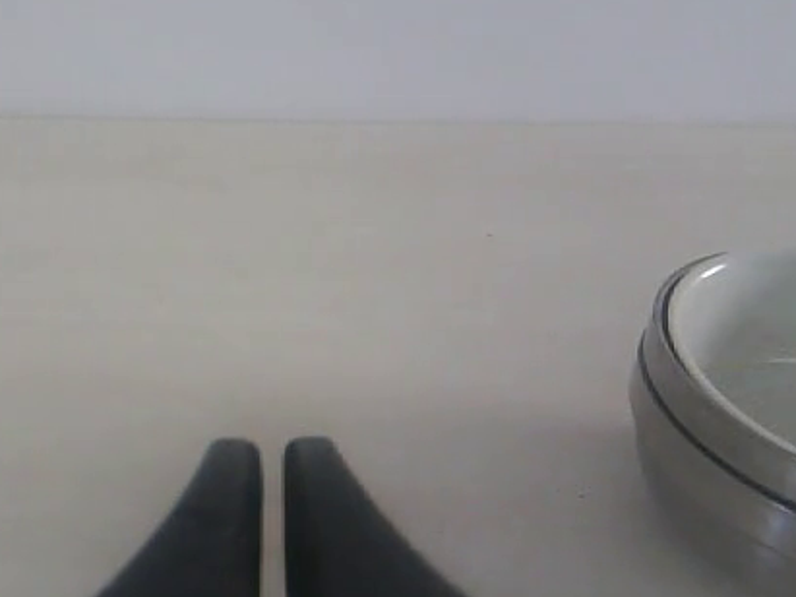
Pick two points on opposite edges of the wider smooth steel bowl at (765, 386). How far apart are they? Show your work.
Actual size ≈ 12.5 cm
Edges: (765, 254), (765, 594)
Size in pixels = 594 - 254 = 340 px
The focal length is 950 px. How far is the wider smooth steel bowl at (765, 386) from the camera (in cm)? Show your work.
Distance = focal length · actual size / size in pixels = 950 · 12.5 / 340 = 34.9 cm
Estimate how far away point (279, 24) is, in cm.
64.8
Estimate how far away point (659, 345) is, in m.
0.32
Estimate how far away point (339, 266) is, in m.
0.52
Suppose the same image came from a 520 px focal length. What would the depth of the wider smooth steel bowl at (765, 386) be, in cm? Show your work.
Distance = focal length · actual size / size in pixels = 520 · 12.5 / 340 = 19.1 cm
